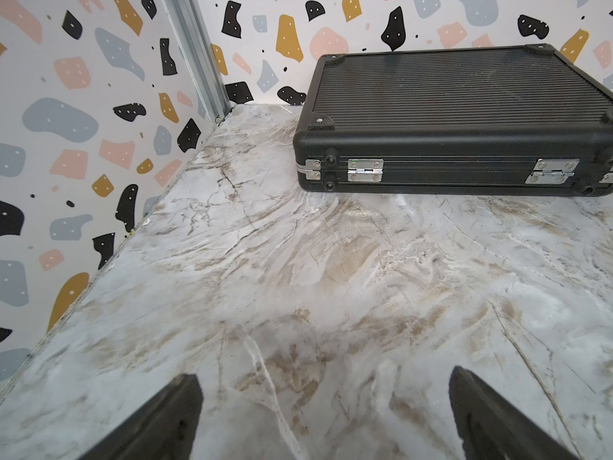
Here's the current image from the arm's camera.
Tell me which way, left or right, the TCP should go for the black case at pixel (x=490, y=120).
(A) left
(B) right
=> (B)
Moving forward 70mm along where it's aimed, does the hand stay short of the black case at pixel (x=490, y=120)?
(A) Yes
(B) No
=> (A)
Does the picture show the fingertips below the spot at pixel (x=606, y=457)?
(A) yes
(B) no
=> (B)
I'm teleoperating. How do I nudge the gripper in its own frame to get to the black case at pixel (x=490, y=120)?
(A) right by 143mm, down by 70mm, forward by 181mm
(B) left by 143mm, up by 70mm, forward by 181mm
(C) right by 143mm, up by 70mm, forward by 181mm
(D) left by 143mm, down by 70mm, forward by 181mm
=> (C)
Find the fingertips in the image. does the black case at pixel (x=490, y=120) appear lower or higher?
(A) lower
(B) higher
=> (B)
